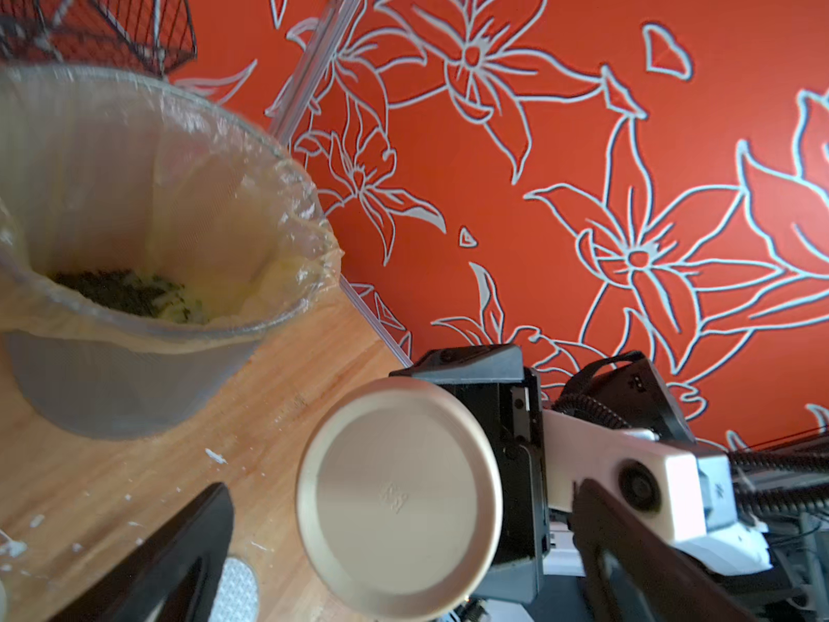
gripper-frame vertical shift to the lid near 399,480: down: 0.034 m
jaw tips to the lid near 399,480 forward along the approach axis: 0.031 m
